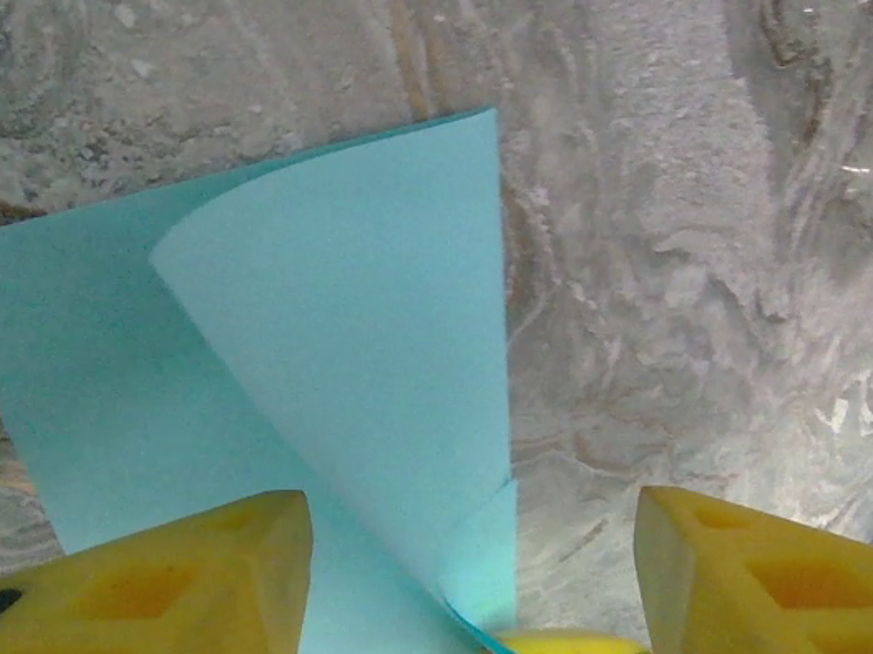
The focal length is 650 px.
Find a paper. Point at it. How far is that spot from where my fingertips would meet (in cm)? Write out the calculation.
Where the fingertips would meet: pixel (470, 524), depth ≈ 9.3 cm
Paper: pixel (277, 324), depth ≈ 11.8 cm
Forward = object depth - fingertip depth = 11.8 - 9.3 = 2.5 cm
Right of the fingertips ≈ -3.5 cm
Down from the fingertips ≈ -2.7 cm
Total distance = sqrt(forward^2 + right^2 + down^2) = sqrt(2.5^2 + (-3.5)^2 + (-2.7)^2) = 5.1 cm
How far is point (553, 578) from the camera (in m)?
0.216
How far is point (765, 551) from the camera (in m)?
0.070
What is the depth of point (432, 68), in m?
0.123
